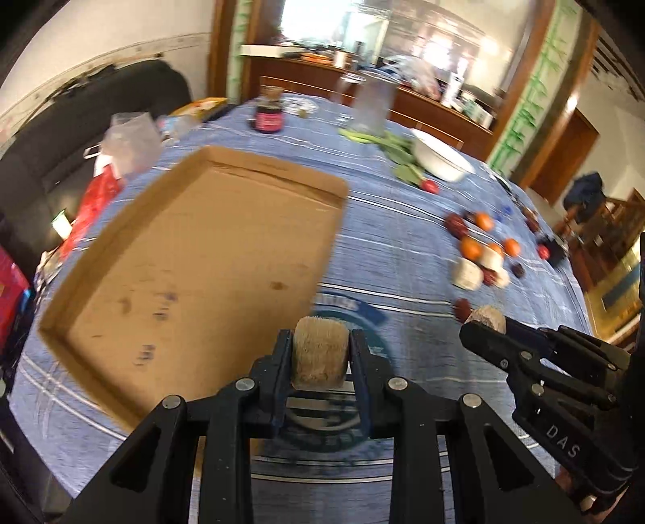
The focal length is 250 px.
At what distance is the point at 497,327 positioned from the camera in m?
0.126

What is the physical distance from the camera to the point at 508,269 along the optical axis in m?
0.318

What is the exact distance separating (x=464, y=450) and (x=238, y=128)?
1.640 feet

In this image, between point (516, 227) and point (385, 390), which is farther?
point (516, 227)

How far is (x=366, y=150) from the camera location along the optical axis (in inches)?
16.77

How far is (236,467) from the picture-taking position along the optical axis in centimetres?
4.2

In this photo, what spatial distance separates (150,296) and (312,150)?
1.098 feet

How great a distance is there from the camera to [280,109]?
0.375 meters

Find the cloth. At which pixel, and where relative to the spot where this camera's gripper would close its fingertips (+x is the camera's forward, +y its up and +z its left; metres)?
[402,242], offset (0.160, 0.070, -0.100)

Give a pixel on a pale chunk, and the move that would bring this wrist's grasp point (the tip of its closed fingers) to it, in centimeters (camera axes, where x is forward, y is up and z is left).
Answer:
(320, 354), offset (-2.6, -0.2, 0.0)

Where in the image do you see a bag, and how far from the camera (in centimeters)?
(130, 142), 46.1 centimeters

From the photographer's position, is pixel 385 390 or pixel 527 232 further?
pixel 527 232

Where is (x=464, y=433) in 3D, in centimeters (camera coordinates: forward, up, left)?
(5.1, -4.7, -4.1)

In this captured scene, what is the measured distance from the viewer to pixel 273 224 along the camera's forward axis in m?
0.260

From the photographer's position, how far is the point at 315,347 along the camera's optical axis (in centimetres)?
10.5

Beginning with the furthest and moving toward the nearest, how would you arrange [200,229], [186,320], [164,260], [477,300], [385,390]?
[477,300] > [200,229] > [164,260] > [186,320] > [385,390]

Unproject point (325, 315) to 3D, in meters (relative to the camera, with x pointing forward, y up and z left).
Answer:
(0.213, -0.038, -0.004)

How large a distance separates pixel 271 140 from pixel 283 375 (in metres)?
0.403

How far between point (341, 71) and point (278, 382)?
1.113 metres

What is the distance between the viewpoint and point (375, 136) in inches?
18.05

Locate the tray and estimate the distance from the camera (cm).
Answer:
(193, 257), 21.3 cm
